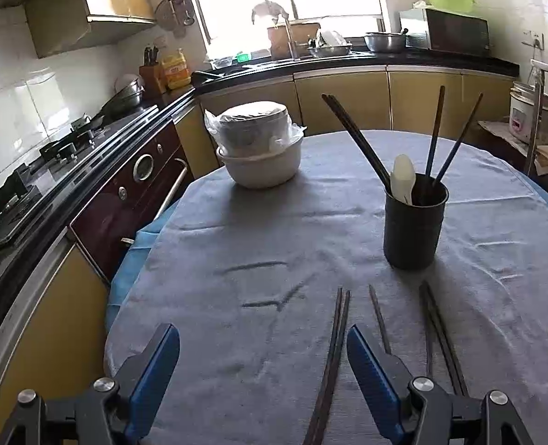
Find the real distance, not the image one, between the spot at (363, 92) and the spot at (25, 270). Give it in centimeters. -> 131.0 centimeters
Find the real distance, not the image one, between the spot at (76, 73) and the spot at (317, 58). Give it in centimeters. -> 119.0 centimeters
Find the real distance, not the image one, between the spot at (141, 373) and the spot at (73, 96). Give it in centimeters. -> 148.6 centimeters
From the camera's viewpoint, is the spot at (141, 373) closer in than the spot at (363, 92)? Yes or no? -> Yes
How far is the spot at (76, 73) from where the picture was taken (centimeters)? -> 103.1 centimeters
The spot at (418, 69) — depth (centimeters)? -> 105.2 centimeters
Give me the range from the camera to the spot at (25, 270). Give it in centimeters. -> 26.5 centimeters
